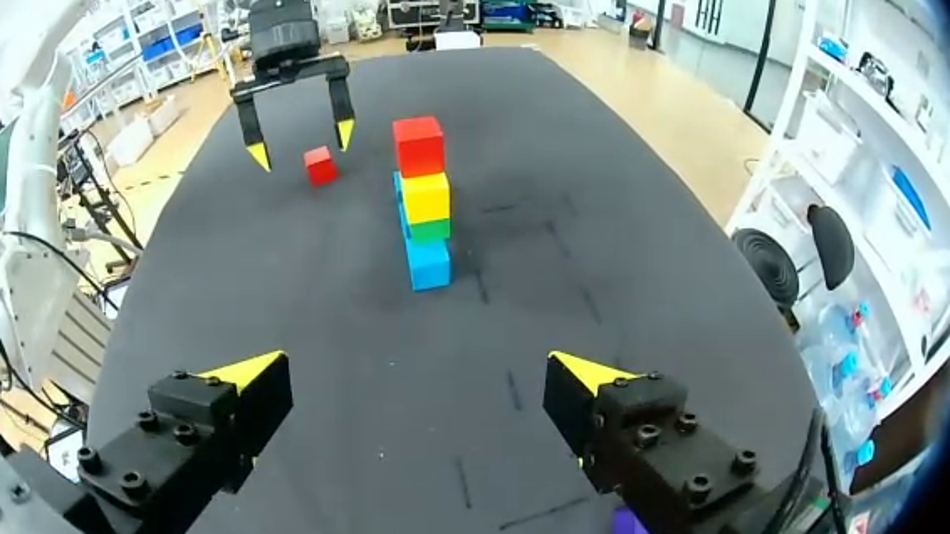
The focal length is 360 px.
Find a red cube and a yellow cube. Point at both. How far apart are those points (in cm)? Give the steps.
Red cube: pixel (417, 136), depth ≈ 22.0 cm
Yellow cube: pixel (425, 193), depth ≈ 23.4 cm
Gap in the image plane ≈ 3.6 cm
Depth gap = 23.4 - 22.0 = 1.4 cm
Total distance = √(gap in the image plane² + depth gap²) = √(3.6² + 1.4²) = 3.9 cm
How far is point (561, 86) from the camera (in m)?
0.553
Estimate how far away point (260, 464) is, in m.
0.184
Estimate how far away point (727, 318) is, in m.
0.230
